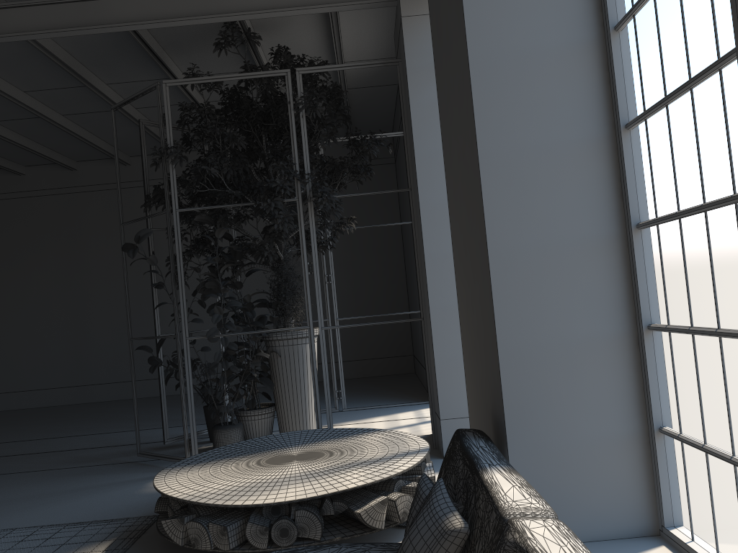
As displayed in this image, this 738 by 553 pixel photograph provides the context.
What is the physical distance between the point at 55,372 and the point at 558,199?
11.1m

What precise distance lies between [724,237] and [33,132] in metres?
10.1

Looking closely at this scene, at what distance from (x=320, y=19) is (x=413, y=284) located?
4261 millimetres

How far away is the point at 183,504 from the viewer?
3506 millimetres

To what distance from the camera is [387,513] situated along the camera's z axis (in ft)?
11.1

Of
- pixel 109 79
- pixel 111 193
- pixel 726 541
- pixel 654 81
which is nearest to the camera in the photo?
pixel 726 541

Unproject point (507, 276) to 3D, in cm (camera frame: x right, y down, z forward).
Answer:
(53, 0, 244)

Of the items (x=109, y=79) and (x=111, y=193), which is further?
(x=111, y=193)

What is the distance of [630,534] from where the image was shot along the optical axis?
2.40 meters

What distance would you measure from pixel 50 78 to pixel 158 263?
4.33 meters

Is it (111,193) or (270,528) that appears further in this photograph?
(111,193)

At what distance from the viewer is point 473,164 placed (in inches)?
101

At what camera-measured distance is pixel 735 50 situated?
5.51 ft

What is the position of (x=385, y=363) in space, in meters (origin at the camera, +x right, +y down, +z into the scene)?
(0.29, 1.55, 11.33)

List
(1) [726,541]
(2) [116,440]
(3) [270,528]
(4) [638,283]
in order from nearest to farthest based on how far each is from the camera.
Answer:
(1) [726,541]
(4) [638,283]
(3) [270,528]
(2) [116,440]

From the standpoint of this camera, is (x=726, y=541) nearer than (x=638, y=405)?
Yes

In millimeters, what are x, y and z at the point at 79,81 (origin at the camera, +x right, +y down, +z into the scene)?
(-3349, -2265, 7397)

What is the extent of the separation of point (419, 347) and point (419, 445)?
5590mm

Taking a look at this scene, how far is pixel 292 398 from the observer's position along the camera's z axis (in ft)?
20.5

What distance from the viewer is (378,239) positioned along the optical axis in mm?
11425

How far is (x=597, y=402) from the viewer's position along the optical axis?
242cm

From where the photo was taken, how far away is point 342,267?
449 inches

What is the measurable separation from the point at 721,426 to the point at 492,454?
719 mm
